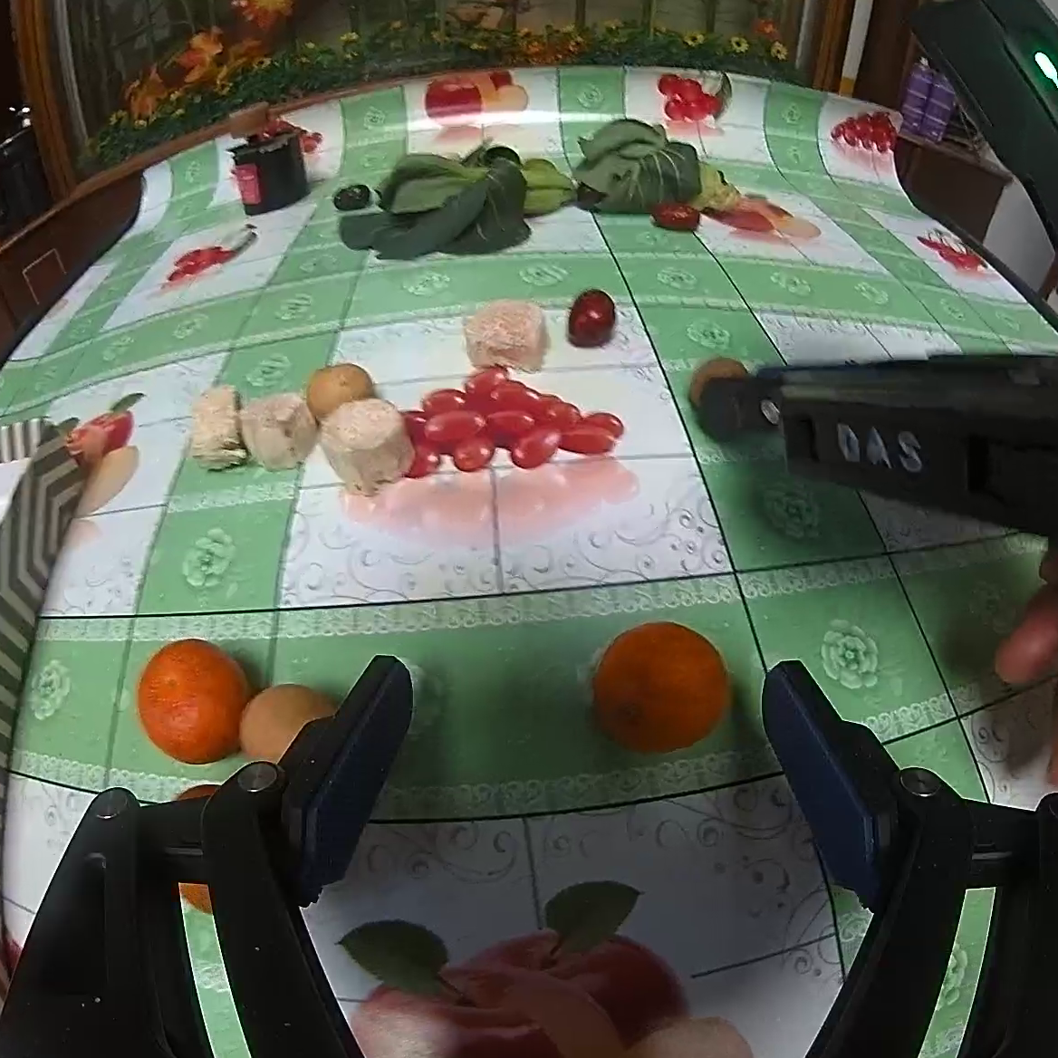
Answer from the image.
(1) Does nudging the tan round fruit near (276,713) toward the right edge of the picture mean closing in on the orange near (659,684) sideways?
Solution: yes
(2) In which direction, leftward or rightward from the camera, would a sideways sweep of the orange near (659,684) bring it into contact with the tan round fruit near (276,713)?
Solution: leftward
